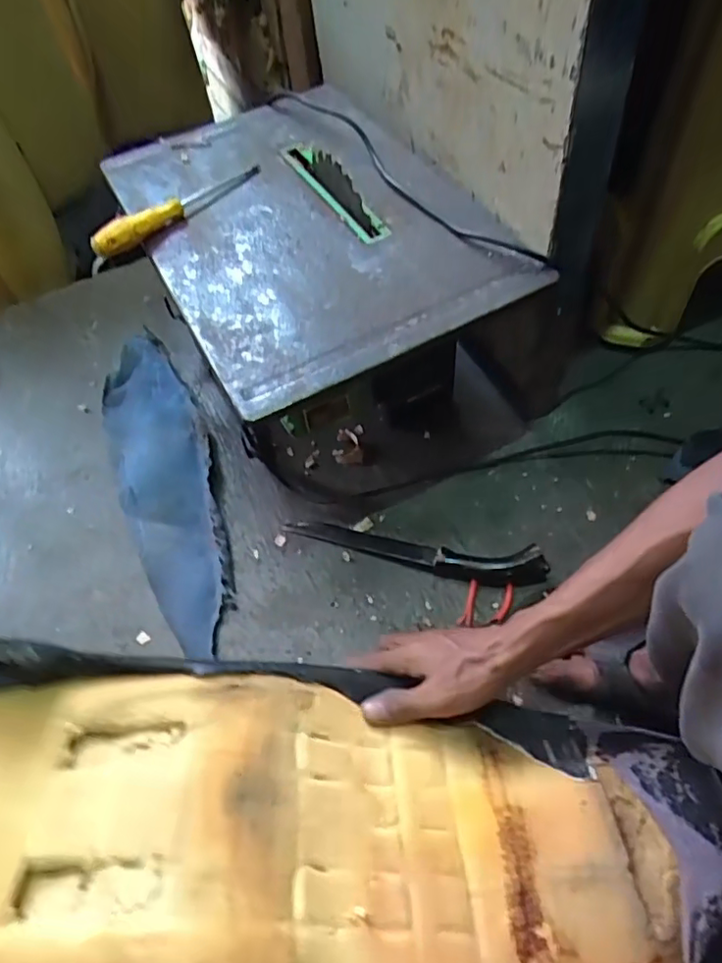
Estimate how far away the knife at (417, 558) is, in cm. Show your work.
Opposite edges: (289, 533), (547, 561)
Actual size across the line of sight ≈ 29.4 cm
Size in pixels = √((547 − 289)² + (561 − 533)²) = 260 px
Focal length ≈ 590 px
Depth = focal length × actual size ÷ size in pixels = 590 × 29.4 ÷ 260 = 66.7 cm
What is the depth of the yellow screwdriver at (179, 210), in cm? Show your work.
Opposite edges: (90, 244), (259, 172)
Actual size across the line of sight ≈ 20.3 cm
Size in pixels = √((259 − 90)² + (244 − 172)²) = 184 px
Depth = focal length × actual size ÷ size in pixels = 590 × 20.3 ÷ 184 = 65.1 cm
